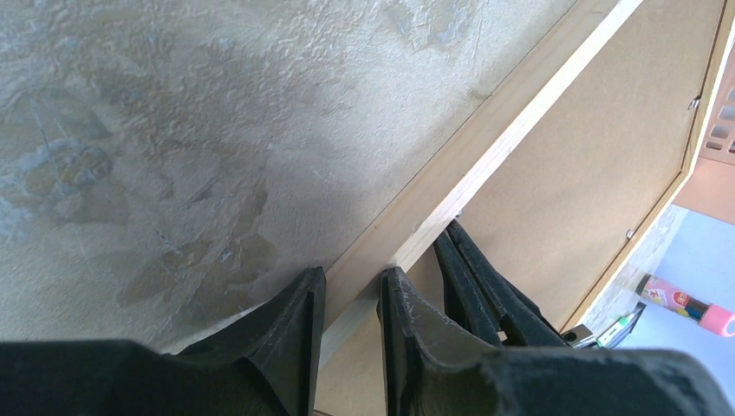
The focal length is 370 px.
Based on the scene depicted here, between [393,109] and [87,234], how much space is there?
4.10 inches

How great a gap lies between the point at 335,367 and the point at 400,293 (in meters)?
0.090

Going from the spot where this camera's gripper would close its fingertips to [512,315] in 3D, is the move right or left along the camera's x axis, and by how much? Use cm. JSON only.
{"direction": "right", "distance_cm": 6.1}

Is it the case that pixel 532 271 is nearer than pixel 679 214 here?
Yes

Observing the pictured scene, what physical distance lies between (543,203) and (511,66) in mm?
97

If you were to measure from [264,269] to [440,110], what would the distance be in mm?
96

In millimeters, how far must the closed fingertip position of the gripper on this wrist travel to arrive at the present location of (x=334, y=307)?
15

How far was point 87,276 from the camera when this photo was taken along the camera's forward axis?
10.0cm

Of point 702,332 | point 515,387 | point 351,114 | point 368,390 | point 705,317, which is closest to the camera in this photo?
point 515,387

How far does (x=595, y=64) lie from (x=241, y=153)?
0.197 m

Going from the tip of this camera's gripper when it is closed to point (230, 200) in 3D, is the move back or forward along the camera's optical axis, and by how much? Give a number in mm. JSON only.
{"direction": "back", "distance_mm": 32}

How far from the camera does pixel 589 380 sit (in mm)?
31

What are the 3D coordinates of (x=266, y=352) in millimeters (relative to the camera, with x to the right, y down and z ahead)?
(-20, 26, 68)

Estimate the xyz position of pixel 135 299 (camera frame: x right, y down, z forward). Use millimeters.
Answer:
(-71, 26, 110)

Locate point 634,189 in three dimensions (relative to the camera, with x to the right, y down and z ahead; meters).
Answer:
(0.247, -0.021, 0.349)

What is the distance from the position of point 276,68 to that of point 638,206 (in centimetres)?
41.4

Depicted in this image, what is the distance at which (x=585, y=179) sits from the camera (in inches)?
10.36

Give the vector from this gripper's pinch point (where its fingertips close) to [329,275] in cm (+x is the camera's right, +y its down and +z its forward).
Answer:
(-1.0, 0.1, 0.7)

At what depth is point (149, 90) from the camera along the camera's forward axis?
0.298ft

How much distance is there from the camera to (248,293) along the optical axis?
0.135 meters

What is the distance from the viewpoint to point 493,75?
169mm

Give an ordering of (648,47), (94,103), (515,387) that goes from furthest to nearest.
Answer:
(648,47), (94,103), (515,387)

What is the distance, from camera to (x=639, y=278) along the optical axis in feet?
2.105

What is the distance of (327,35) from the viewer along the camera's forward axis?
0.113 metres

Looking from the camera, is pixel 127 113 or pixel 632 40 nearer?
pixel 127 113

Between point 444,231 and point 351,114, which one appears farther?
point 444,231

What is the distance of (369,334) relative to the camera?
18.3 centimetres
